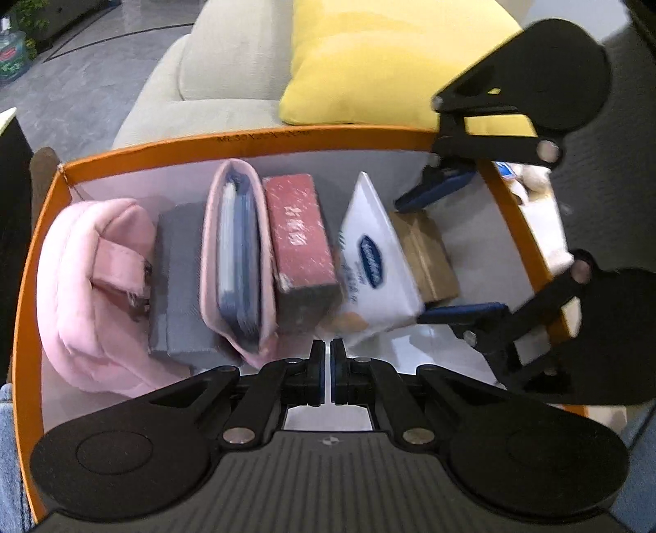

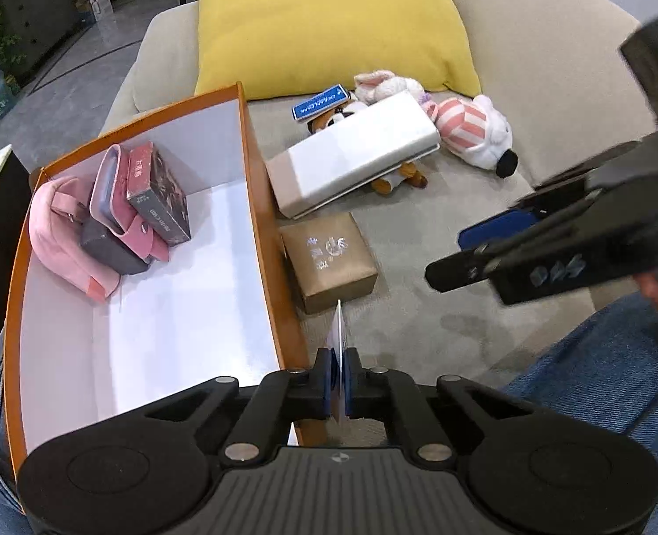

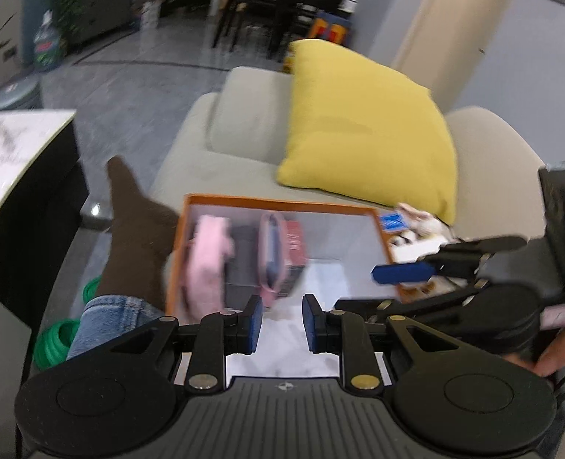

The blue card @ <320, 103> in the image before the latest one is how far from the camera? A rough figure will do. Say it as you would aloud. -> three hundred fifteen millimetres
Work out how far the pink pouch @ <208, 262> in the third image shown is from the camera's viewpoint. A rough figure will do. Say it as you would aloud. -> two hundred thirty-four millimetres
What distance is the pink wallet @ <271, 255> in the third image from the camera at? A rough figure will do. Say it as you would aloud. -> two hundred seventy millimetres
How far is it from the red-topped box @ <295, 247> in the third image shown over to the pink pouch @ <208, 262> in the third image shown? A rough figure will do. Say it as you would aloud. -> ninety-seven millimetres
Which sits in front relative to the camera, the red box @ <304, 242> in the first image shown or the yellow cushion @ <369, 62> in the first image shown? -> the red box
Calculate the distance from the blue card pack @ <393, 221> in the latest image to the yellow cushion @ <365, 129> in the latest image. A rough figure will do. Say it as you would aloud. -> two hundred eleven millimetres
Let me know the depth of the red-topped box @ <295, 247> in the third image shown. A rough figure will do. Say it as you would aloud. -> two hundred ninety-three millimetres
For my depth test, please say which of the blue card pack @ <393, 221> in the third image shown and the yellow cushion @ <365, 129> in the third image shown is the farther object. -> the yellow cushion
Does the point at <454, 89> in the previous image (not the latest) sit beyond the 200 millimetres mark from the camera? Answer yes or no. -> yes
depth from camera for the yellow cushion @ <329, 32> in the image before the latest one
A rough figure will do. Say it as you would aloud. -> three hundred eighty-five millimetres
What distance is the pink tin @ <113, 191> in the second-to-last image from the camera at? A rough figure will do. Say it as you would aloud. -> two hundred eight millimetres
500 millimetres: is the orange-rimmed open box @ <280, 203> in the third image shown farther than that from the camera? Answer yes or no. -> no
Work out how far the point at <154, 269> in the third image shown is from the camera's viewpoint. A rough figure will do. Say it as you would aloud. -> three hundred twenty-two millimetres
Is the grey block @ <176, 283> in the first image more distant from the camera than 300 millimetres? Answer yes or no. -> no
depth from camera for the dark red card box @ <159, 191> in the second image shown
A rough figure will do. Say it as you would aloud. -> two hundred forty-one millimetres
